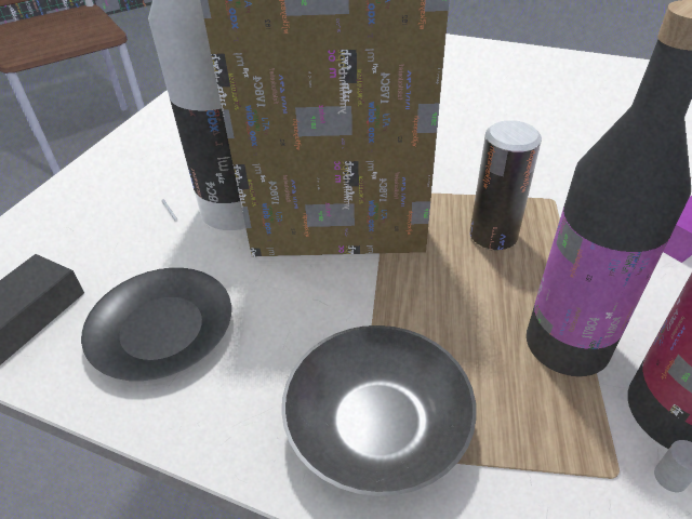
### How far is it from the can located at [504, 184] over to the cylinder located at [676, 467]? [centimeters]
The vector from the can located at [504, 184] to the cylinder located at [676, 467] has a length of 28.0cm.

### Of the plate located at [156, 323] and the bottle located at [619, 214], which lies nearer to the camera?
The nearer to the camera, of the plate located at [156, 323] and the bottle located at [619, 214], is the bottle.

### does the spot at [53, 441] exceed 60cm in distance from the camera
Yes

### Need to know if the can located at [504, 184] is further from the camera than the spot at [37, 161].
No

